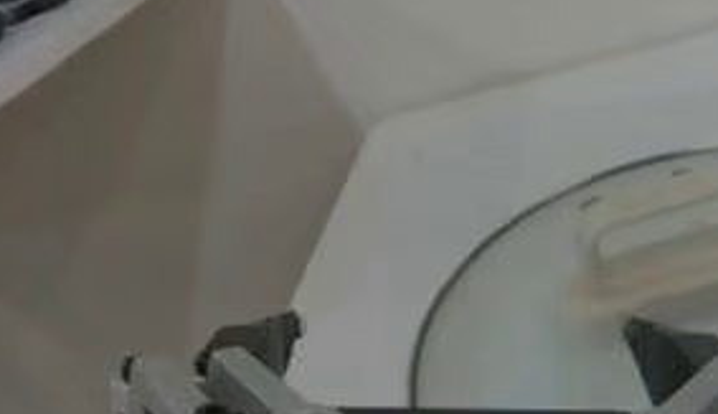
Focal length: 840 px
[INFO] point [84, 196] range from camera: 0.863 meters
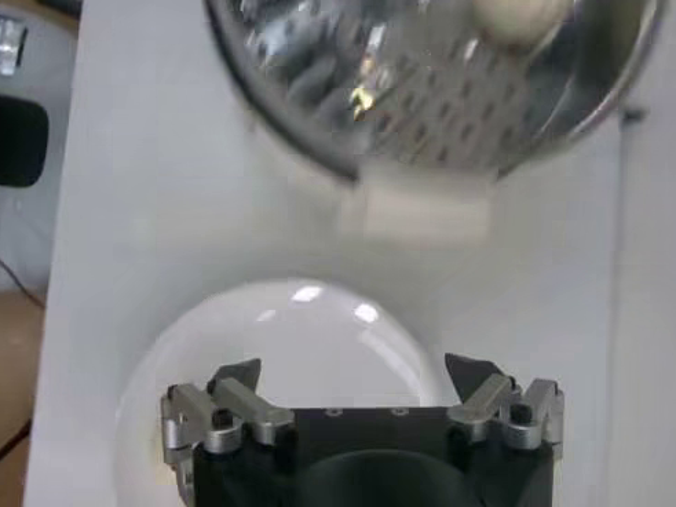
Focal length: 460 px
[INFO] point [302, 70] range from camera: 0.315 meters
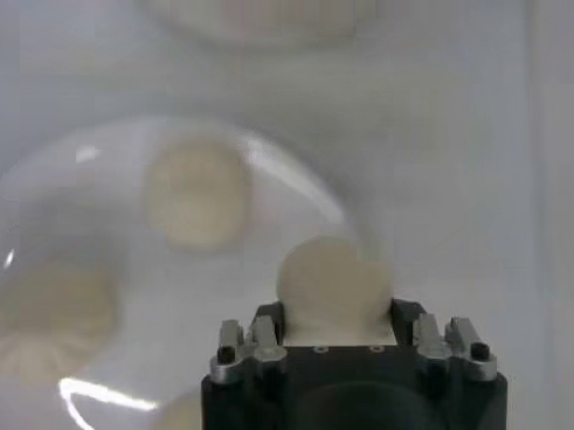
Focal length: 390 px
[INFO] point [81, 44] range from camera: 0.321 meters
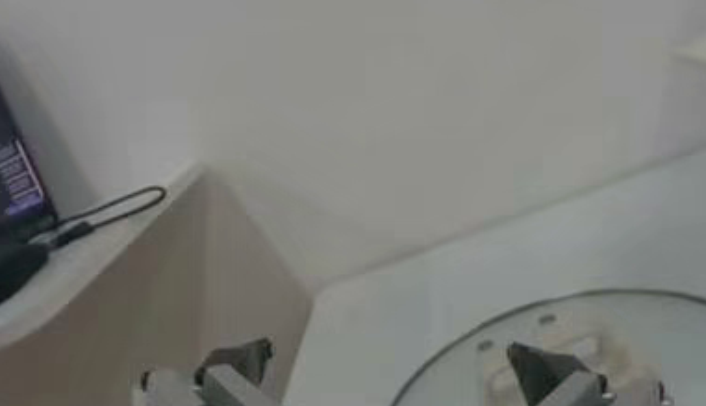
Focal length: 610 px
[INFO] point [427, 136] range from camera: 0.676 meters
